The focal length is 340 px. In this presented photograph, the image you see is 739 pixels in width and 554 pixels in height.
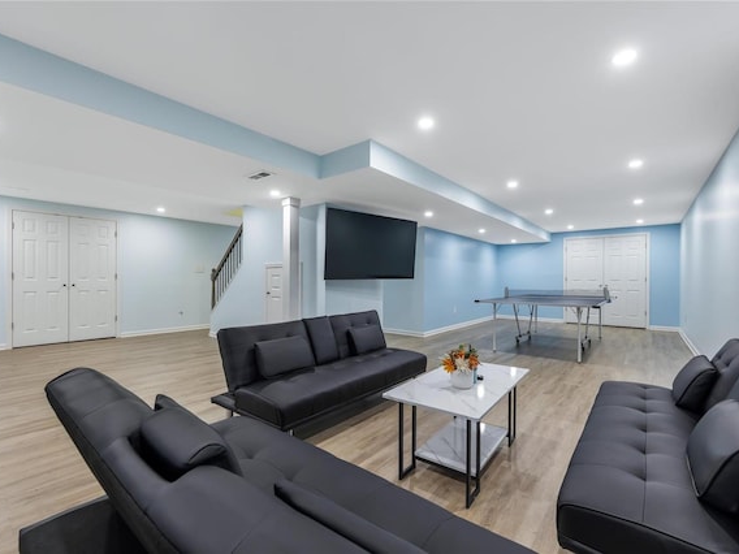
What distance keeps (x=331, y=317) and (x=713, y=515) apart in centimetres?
297

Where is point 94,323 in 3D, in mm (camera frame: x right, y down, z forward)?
(-5164, 863, 6590)

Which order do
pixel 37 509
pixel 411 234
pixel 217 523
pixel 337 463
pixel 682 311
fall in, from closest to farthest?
pixel 217 523 < pixel 337 463 < pixel 37 509 < pixel 411 234 < pixel 682 311

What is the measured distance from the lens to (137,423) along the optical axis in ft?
3.47

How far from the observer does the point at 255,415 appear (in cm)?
247

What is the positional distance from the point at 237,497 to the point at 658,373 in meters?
5.35

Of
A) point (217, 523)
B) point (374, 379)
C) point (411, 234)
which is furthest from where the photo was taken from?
point (411, 234)

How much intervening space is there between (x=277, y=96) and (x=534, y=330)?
6978mm

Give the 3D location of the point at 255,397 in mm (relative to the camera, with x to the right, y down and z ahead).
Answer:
(-801, 848, 2455)

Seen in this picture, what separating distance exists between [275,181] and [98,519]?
11.0 feet

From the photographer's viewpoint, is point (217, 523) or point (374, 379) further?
point (374, 379)

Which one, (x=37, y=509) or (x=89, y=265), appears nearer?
(x=37, y=509)

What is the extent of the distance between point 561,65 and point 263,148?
2480 mm

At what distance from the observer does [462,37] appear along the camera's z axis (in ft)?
6.28

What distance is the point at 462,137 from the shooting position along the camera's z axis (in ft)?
10.6

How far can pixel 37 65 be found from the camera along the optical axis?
2.11 meters

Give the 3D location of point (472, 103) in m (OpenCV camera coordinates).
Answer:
(0.79, -1.33, 2.62)

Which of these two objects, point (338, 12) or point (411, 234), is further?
point (411, 234)

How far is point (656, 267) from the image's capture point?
25.9ft

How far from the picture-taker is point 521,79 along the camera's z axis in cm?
231

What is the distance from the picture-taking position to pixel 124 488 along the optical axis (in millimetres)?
813

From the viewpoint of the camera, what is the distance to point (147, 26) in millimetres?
1888

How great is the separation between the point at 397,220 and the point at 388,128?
8.33 ft
